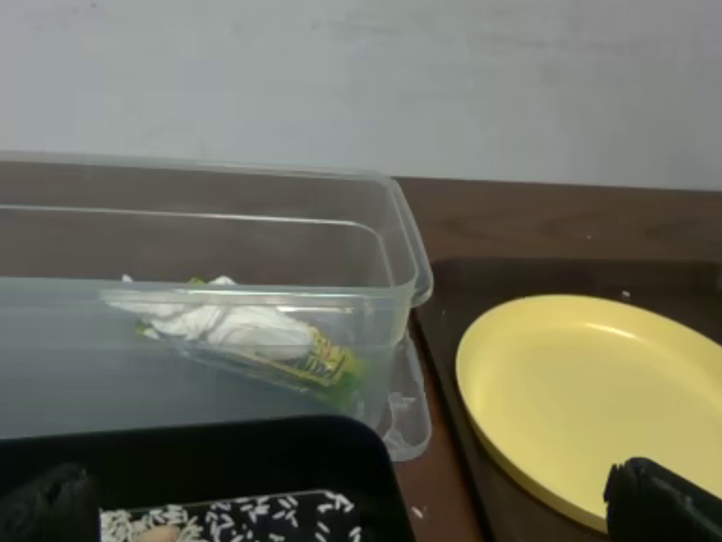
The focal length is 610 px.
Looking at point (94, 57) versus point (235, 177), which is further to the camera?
point (94, 57)

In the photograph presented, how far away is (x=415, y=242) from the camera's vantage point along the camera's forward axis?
28.7 cm

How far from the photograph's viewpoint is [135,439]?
0.818ft

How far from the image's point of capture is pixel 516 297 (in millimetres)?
439

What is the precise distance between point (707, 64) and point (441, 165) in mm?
272

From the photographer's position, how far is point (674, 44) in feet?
1.897

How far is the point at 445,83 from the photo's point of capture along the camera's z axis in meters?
0.572

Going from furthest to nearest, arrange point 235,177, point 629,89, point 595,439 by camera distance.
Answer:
1. point 629,89
2. point 235,177
3. point 595,439

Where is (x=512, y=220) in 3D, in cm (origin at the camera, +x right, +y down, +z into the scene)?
(13.7, -4.6, 55.5)

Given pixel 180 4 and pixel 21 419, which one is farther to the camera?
pixel 180 4

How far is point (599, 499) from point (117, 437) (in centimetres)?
22.3

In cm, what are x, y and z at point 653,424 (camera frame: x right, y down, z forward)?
(16.3, 8.6, 34.0)

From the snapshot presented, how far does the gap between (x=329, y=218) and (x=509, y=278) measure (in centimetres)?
15.9

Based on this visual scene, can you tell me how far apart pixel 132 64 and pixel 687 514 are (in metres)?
0.558

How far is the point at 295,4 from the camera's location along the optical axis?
1.710ft

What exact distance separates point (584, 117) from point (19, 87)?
1.724 ft

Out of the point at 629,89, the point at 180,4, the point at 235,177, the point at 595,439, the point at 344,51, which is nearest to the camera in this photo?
the point at 595,439

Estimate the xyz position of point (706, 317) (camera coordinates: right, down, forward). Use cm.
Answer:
(24.8, 3.4, 43.9)

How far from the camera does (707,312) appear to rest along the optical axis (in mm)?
447

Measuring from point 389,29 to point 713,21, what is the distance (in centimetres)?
30.6

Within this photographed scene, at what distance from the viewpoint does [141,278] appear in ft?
1.251

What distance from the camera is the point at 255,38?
532mm

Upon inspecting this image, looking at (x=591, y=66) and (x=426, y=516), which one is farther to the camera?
(x=591, y=66)
